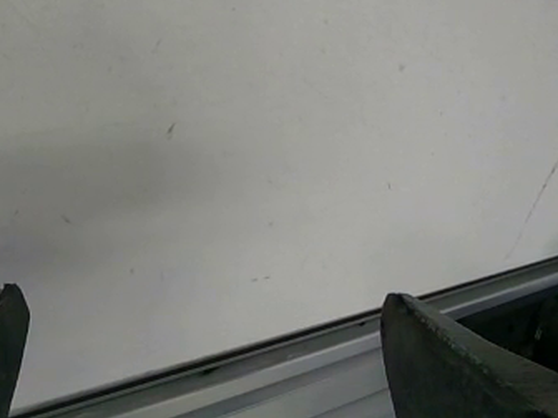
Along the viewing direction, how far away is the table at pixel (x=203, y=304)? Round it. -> 12 inches.
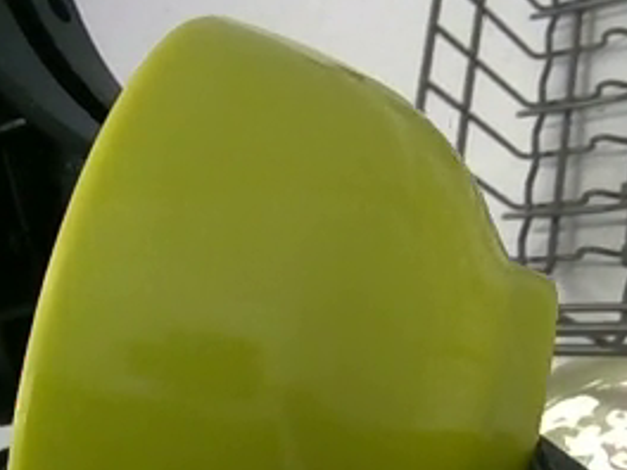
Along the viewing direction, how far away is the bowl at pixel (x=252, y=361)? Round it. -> 4 inches.
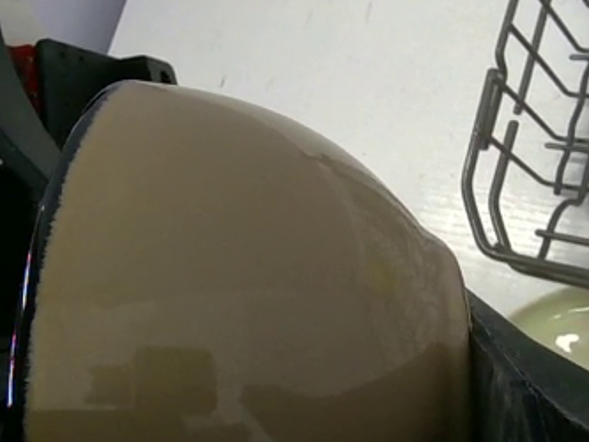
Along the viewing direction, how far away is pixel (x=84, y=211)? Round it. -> 3 inches.
